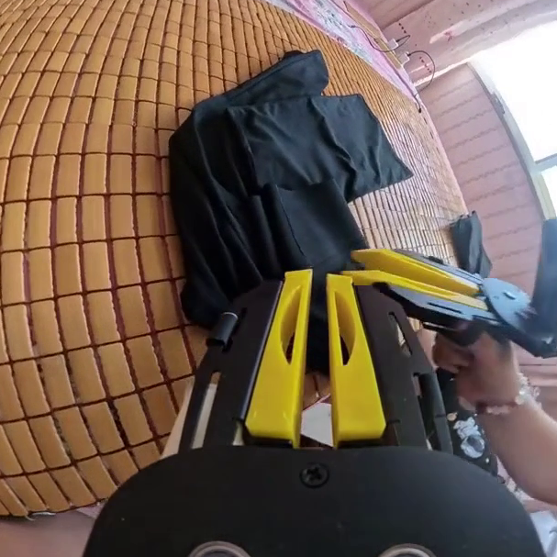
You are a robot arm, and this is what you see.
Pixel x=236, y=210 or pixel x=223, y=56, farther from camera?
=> pixel x=223, y=56
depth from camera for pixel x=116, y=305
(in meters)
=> around 0.189 m
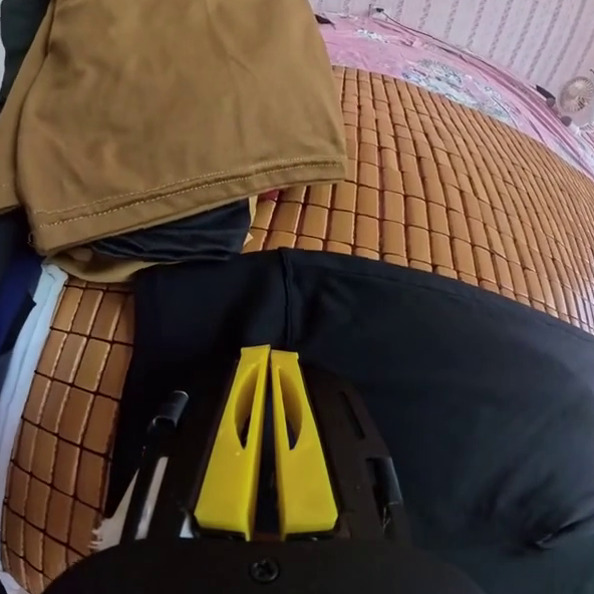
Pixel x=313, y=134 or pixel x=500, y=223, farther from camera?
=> pixel x=500, y=223
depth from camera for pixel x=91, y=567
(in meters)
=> around 0.029 m
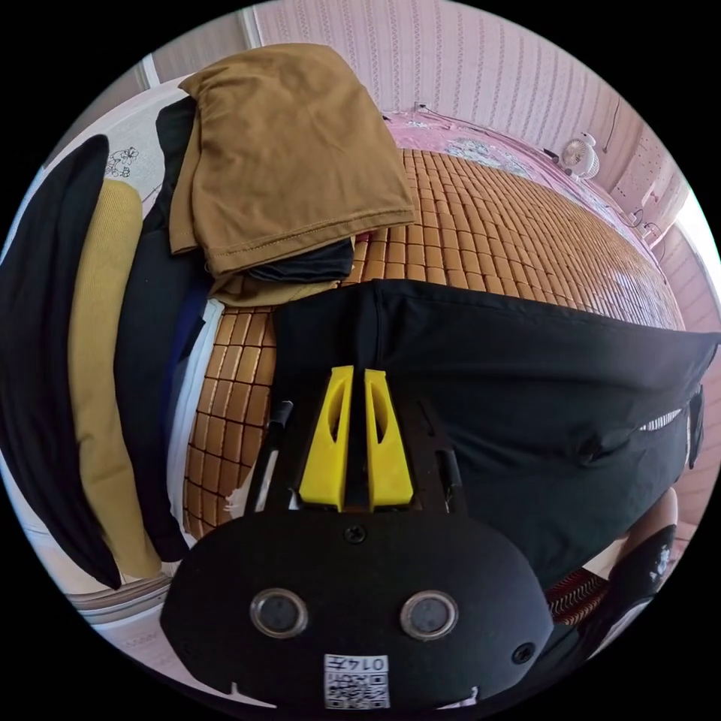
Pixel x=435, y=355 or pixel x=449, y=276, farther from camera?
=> pixel x=449, y=276
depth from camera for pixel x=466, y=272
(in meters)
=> around 0.233 m
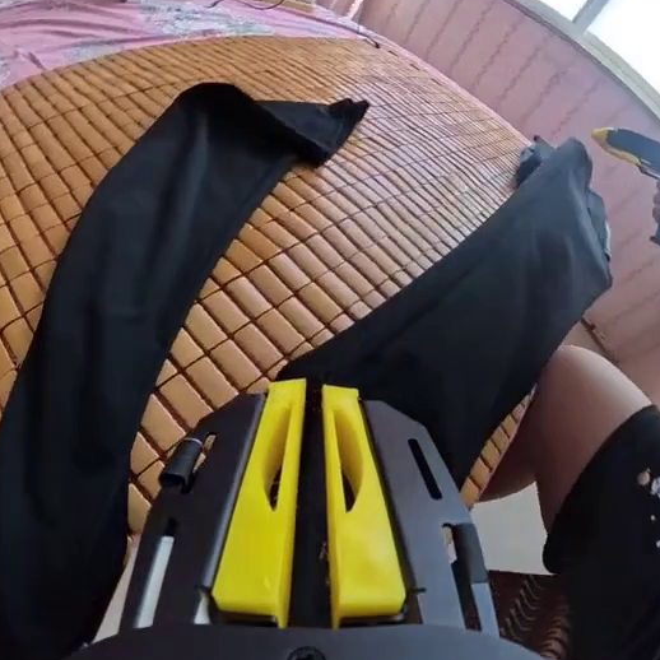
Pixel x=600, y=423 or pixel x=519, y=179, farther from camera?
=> pixel x=519, y=179
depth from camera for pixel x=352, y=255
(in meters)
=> around 0.370 m
